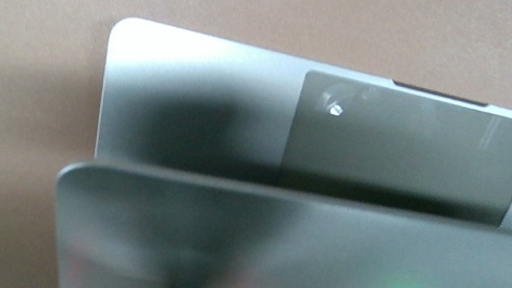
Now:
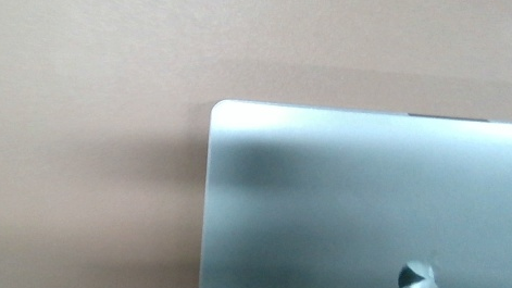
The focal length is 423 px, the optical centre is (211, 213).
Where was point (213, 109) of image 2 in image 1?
[114, 28]
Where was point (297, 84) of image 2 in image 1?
[244, 12]
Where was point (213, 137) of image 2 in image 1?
[109, 76]
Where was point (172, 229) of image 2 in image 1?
[41, 209]
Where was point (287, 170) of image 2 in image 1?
[216, 140]
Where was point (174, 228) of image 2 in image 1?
[44, 208]
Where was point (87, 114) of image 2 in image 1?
out of view
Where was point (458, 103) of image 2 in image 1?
[453, 76]
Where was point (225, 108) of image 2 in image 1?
[129, 28]
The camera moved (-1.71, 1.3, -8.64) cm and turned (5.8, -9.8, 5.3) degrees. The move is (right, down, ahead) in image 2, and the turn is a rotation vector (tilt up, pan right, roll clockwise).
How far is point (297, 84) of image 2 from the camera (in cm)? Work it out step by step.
Same point in image 1: (244, 12)
Lens distortion: small
Corrected for the turn = (244, 12) rotated by (-5.8, 9.8, -5.3) degrees = (299, 53)
Disparity in y = 53 - 84 = -31 px
Pixels from centre = 53 - 213 = -160 px
Depth = (focal length * move down - pixels from centre * move ahead) / disparity = (423 * 1.3 - (-160) * (-8.64)) / (-31) = (549.9 - 1382.4) / (-31) = -832.5 / (-31) = 26.9 cm
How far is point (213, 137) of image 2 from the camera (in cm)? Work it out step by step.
Same point in image 1: (109, 76)
Lens distortion: small
Corrected for the turn = (109, 76) rotated by (-5.8, 9.8, -5.3) degrees = (175, 131)
Disparity in x = 175 - 213 = -38 px
Pixels from centre = 175 - 211 = -36 px
Depth = (focal length * move right - pixels from centre * move ahead) / disparity = (423 * (-1.71) - (-36) * (-8.64)) / (-38) = (-723.33 - 311.04) / (-38) = -1034.37 / (-38) = 27.2 cm
